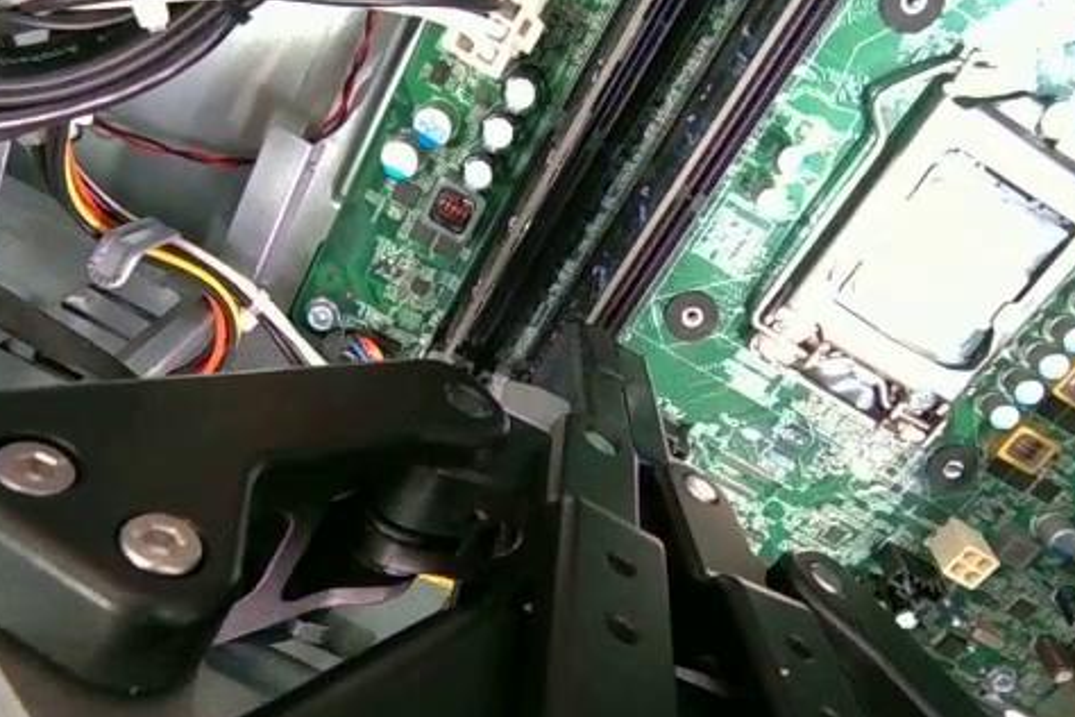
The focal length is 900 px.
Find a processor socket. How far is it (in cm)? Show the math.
Pixel: (965, 221)
Opposite edges: (849, 186), (1020, 328)
Span in the image = √((1020 − 849)² + (328 − 186)²) = 222 px
Real span ≈ 4.9 cm
Distance = focal length × real span / span in the image = 900 × 4.9 / 222 = 19.9 cm
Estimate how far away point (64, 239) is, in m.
0.210
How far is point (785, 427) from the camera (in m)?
0.215
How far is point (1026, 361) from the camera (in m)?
0.202
